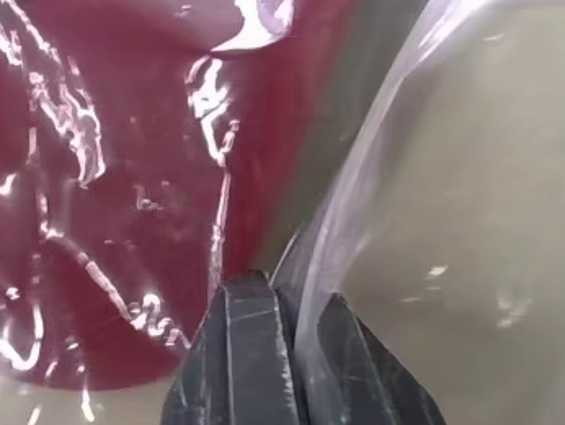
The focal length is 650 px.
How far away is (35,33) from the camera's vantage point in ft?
0.419

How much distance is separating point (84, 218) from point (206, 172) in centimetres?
2.4

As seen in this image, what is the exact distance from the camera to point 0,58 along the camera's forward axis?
0.131 m

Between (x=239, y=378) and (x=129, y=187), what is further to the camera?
(x=129, y=187)

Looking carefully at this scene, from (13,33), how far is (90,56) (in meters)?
0.022

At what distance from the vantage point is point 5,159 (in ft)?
0.414

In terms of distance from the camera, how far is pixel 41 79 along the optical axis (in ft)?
0.411

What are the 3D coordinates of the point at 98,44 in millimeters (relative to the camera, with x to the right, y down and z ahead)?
(-35, -31, 122)

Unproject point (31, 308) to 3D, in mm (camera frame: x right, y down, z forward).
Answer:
(-47, 18, 116)

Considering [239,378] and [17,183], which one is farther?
[17,183]

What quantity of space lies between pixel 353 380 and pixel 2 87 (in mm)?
98

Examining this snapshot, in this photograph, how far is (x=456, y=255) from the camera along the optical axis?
112 mm

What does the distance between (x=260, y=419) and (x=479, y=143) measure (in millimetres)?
69

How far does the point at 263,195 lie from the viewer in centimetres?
11.5

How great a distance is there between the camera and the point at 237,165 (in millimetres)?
114

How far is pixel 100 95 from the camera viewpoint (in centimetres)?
12.0
